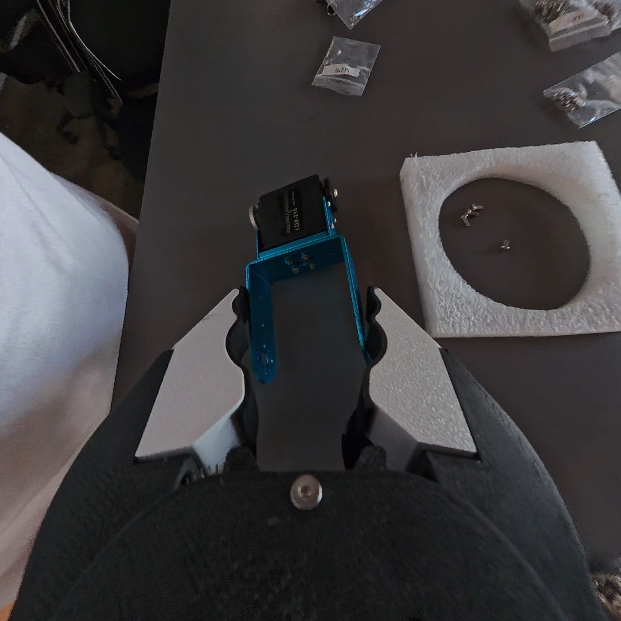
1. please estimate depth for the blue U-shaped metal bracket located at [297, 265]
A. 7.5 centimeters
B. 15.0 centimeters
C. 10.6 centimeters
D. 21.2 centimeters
B
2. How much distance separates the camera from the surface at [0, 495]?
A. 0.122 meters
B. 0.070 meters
A
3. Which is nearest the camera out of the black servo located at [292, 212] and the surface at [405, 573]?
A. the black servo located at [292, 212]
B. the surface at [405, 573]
B
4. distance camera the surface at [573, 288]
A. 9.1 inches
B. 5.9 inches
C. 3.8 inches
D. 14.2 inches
B
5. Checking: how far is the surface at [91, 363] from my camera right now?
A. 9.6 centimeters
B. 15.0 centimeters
B
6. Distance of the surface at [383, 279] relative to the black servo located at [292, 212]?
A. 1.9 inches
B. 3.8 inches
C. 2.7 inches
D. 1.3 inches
C
